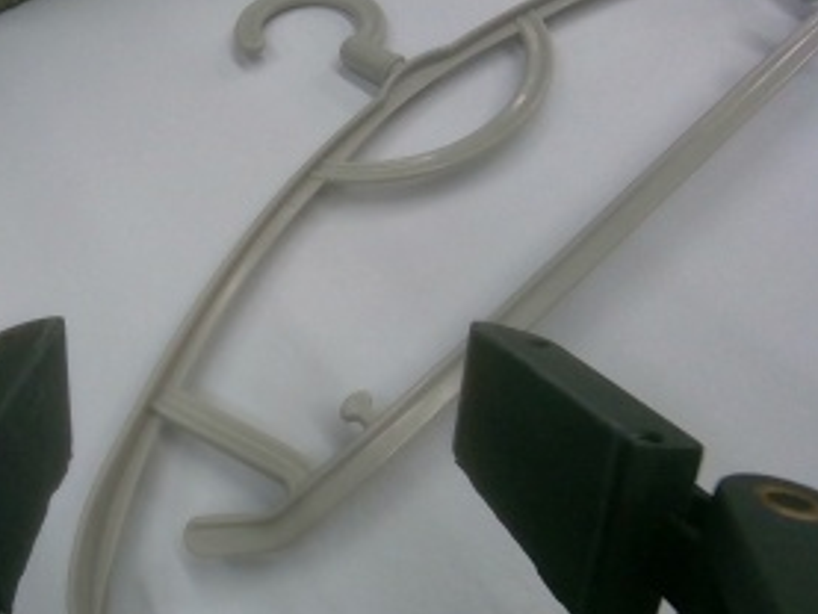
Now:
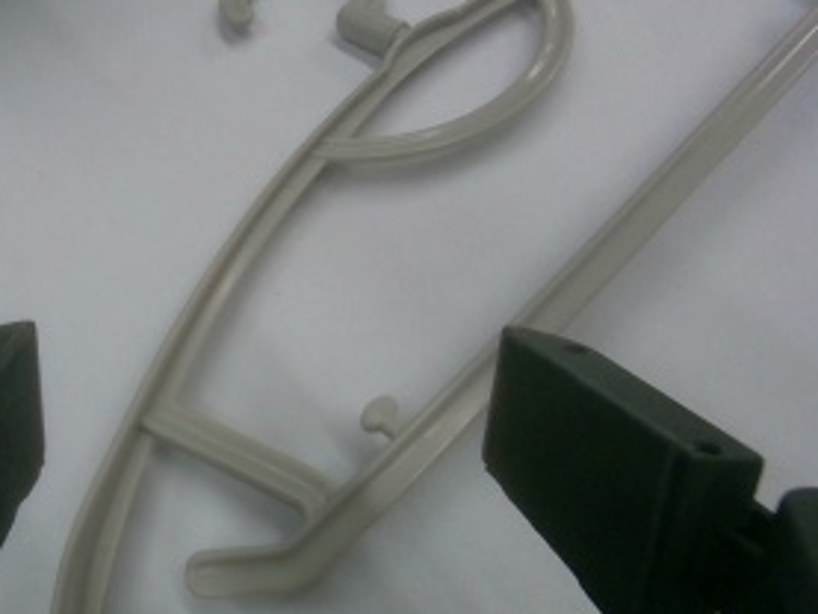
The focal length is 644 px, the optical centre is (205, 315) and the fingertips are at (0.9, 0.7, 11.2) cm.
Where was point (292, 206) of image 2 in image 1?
[291, 220]
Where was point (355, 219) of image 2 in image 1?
[350, 233]
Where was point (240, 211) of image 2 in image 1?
[245, 223]
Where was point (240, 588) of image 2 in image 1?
[230, 549]
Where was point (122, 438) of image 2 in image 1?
[134, 419]
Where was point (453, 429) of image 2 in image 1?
[420, 419]
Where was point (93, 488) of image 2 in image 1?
[108, 460]
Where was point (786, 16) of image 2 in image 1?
[745, 61]
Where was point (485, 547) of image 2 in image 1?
[442, 522]
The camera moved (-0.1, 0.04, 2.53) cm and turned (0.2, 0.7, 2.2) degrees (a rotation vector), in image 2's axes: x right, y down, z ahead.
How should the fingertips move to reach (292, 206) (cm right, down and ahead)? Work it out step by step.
Same point in image 1: (291, 220)
Lens distortion: small, but the point shifts too little to triangulate reliably
Estimated depth ≈ 21.1 cm
Right of the camera = (x − centre x) × depth / focal length = (292 − 205) × 21.1 / 644 = 2.9 cm
Down from the camera = (y − centre y) × depth / focal length = (206 − 315) × 21.1 / 644 = -3.6 cm
Offset = (right, down, depth) − fingertips = (2.9, -3.6, 21.1) − (0.9, 0.7, 11.2) = (2.0, -4.3, 9.9) cm
Between the fingers? no
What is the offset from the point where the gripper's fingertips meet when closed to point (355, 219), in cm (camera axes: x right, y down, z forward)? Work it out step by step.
Same point in image 1: (350, 233)
Lens distortion: small, but the point shifts too little to triangulate reliably
Estimated depth ≈ 20.4 cm
Right of the camera = (x − centre x) × depth / focal length = (355 − 205) × 20.4 / 644 = 4.8 cm
Down from the camera = (y − centre y) × depth / focal length = (219 − 315) × 20.4 / 644 = -3.0 cm
Offset = (right, down, depth) − fingertips = (4.8, -3.0, 20.4) − (0.9, 0.7, 11.2) = (3.9, -3.7, 9.2) cm
Between the fingers? no
